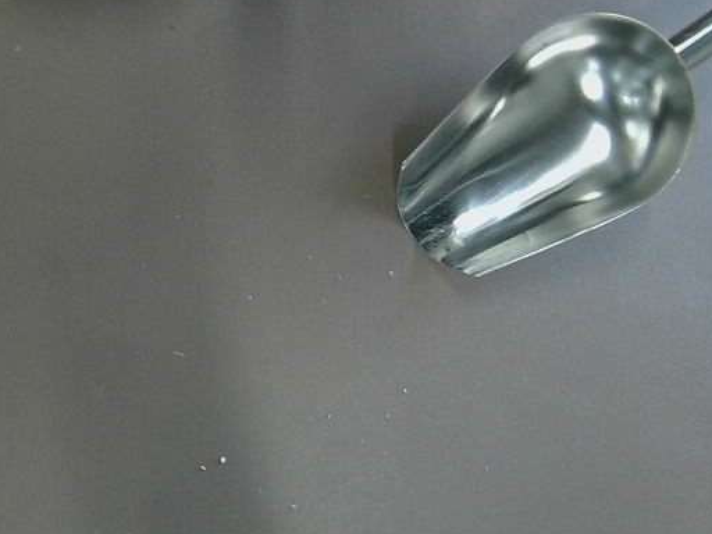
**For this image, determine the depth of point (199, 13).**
12.8 inches

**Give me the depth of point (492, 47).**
13.3 inches

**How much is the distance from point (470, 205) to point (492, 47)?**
3.5 inches

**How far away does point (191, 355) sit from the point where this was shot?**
13.2 inches

